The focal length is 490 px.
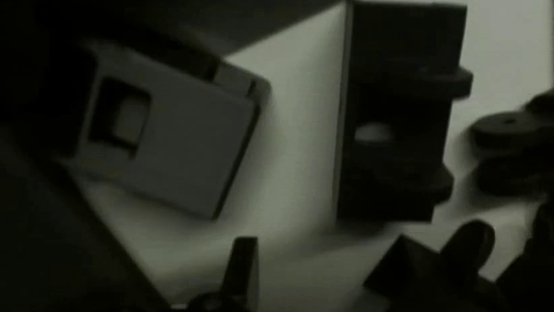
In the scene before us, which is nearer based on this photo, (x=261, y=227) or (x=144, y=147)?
(x=144, y=147)

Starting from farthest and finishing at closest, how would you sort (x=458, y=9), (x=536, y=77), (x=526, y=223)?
(x=526, y=223) → (x=536, y=77) → (x=458, y=9)

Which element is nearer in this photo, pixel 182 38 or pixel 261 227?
pixel 182 38

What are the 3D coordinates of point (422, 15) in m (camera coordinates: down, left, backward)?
(-0.043, -0.045, -0.153)

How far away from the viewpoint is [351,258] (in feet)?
0.715

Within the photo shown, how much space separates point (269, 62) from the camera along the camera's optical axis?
0.628 ft

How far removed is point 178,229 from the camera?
0.714 feet

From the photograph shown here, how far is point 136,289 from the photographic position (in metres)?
0.213

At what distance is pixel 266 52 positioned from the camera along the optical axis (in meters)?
0.190

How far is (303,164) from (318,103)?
0.027 meters

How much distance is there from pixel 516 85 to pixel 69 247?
0.187 m

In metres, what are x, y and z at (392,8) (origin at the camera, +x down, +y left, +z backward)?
(-0.046, -0.036, -0.154)

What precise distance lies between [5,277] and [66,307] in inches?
1.04

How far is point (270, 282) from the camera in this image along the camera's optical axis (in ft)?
0.737

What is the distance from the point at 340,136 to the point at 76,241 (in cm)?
11.4

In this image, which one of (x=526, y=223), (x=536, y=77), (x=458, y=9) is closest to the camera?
(x=458, y=9)

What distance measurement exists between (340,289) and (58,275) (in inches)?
4.76

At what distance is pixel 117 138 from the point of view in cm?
16.2

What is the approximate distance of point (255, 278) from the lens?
5.41 inches

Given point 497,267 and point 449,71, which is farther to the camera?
point 497,267

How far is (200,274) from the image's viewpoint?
0.739ft

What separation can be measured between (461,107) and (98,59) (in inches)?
5.21

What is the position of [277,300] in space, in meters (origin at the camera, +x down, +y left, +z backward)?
(0.068, 0.000, -0.228)
